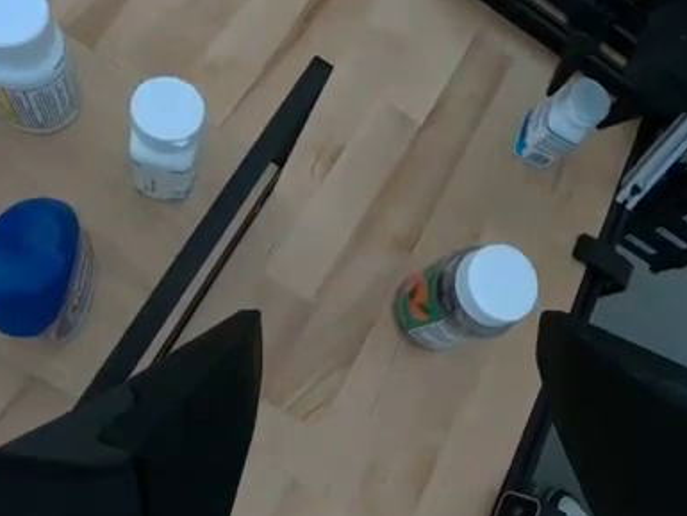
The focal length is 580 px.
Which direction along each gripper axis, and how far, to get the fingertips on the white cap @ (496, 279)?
The fingertips will meet the white cap @ (496, 279) after a gripper-frame move of 78 millimeters to the right, 92 millimeters down and 236 millimeters forward.
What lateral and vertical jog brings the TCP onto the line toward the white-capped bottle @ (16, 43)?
Shift it 182 millimeters to the left and 49 millimeters up.
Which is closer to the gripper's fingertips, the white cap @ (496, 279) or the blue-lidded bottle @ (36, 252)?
The blue-lidded bottle sits closer.
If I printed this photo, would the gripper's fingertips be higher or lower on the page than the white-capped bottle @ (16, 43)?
In the photo, the gripper's fingertips appear lower than the white-capped bottle @ (16, 43).
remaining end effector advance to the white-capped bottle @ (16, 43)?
It's 209 millimeters.
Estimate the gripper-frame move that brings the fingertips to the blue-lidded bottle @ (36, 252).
In the gripper's frame, the offset from the fingertips to the blue-lidded bottle @ (36, 252) is 160 millimeters to the left, 42 millimeters down and 153 millimeters forward.
